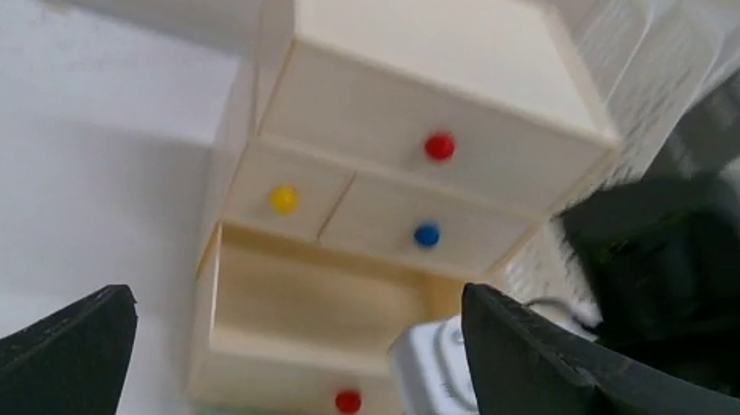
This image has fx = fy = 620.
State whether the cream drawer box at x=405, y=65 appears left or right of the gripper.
right
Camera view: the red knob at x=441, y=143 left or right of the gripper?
right
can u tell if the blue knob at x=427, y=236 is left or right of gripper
right
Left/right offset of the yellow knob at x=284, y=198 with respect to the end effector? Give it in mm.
16 left
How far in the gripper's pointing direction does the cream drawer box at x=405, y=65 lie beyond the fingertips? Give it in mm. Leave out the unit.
218
